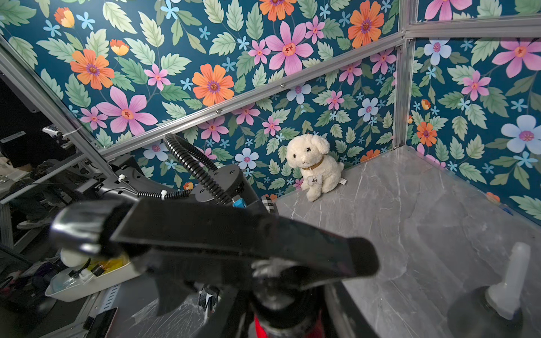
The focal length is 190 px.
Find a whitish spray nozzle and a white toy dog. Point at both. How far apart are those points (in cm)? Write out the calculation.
Whitish spray nozzle: pixel (504, 292), depth ≈ 25.6 cm
White toy dog: pixel (308, 147), depth ≈ 63.7 cm
Gap across the image ≈ 29.8 cm
Depth gap = 63.7 − 25.6 = 38.1 cm
Total distance = √(gap across the image² + depth gap²) = √(29.8² + 38.1²) = 48.4 cm
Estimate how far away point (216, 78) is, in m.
0.56
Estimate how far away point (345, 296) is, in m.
0.07
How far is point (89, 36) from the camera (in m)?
0.46
